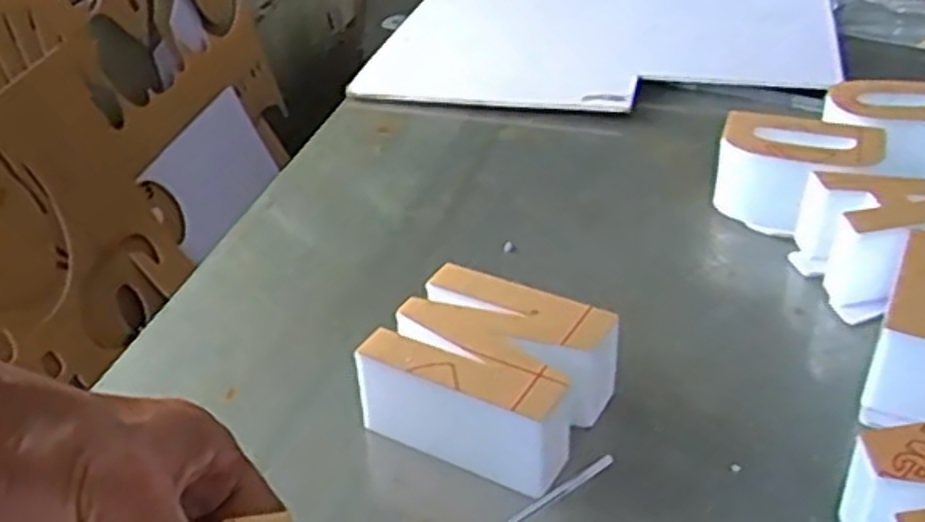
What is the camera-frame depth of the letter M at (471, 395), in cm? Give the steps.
Opposite edges: (378, 328), (597, 420)
Actual size across the view ≈ 9.8 cm
Size in the image = √((597 - 378)² + (420 - 328)²) = 238 px
Focal length ≈ 930 px
Distance = focal length × actual size / size in the image = 930 × 9.8 / 238 = 38.3 cm
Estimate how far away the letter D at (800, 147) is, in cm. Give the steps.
Opposite edges: (718, 155), (885, 155)
Actual size across the view ≈ 9.1 cm
Size in the image = 885 - 718 = 167 px
Distance = focal length × actual size / size in the image = 930 × 9.1 / 167 = 50.7 cm
